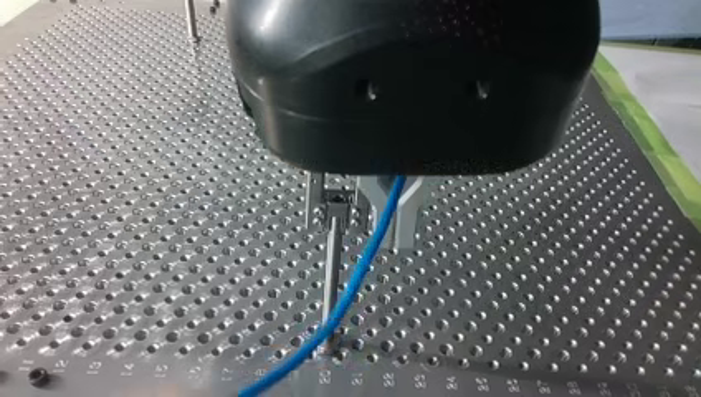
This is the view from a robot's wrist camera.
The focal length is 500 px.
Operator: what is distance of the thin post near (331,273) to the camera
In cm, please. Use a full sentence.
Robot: The estimated depth of the thin post near (331,273) from the camera is 28.7 centimetres.
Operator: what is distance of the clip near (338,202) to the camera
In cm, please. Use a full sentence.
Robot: The estimated depth of the clip near (338,202) from the camera is 25.3 centimetres.
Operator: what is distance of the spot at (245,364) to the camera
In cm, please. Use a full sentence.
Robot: The estimated depth of the spot at (245,364) from the camera is 31.6 centimetres.
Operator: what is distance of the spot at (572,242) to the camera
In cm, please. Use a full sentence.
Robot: The estimated depth of the spot at (572,242) from the camera is 43.2 centimetres.
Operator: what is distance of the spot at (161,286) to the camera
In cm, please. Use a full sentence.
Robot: The estimated depth of the spot at (161,286) from the camera is 36.0 centimetres.
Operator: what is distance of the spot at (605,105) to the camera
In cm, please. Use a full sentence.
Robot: The estimated depth of the spot at (605,105) from the camera is 64.1 centimetres.
